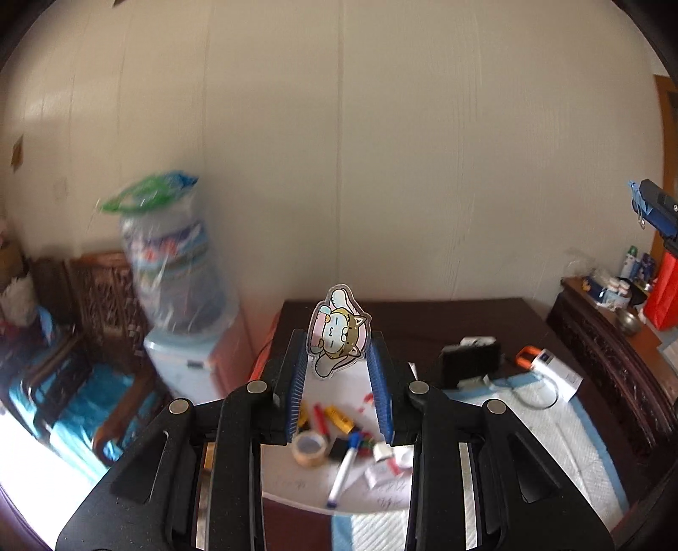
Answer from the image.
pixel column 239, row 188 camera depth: 669mm.
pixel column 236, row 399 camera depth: 70mm.
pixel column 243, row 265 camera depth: 778mm.
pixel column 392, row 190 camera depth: 667mm.
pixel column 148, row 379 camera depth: 660mm.
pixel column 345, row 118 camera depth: 581mm.
